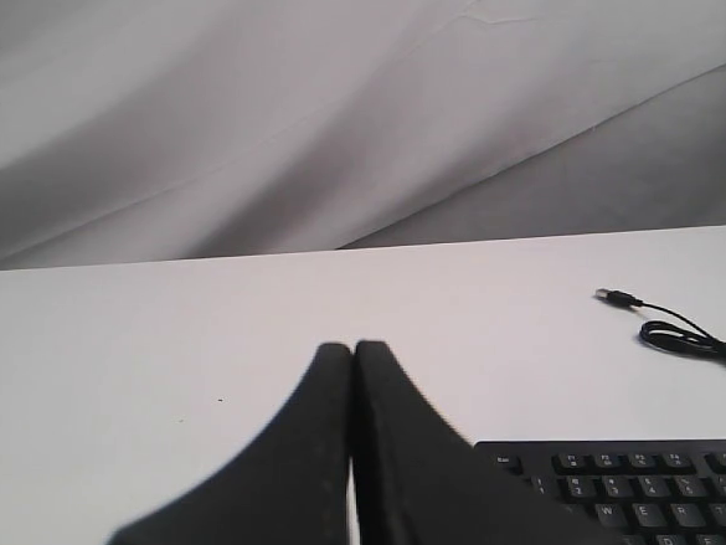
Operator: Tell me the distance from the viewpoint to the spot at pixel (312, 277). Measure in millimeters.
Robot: Estimated at 571 millimeters.
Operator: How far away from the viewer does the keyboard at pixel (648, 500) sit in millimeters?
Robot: Close to 294 millimeters.
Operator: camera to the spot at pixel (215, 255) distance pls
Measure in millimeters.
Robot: 779 millimeters from the camera.
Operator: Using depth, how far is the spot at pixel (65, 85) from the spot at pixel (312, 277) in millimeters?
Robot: Roughly 357 millimeters.
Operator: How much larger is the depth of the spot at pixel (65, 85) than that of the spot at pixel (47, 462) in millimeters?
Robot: Roughly 243 millimeters farther from the camera.
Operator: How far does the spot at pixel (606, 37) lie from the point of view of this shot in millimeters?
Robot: The spot at pixel (606, 37) sits about 621 millimeters away.
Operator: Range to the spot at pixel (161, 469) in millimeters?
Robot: It's about 395 millimeters away.
